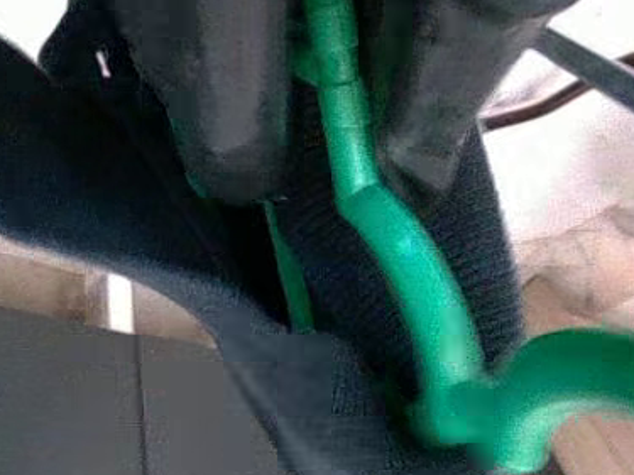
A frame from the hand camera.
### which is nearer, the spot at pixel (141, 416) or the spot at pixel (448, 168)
spot at pixel (448, 168)

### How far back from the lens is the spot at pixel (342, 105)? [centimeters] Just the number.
7.1

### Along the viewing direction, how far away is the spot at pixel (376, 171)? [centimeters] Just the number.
7.5

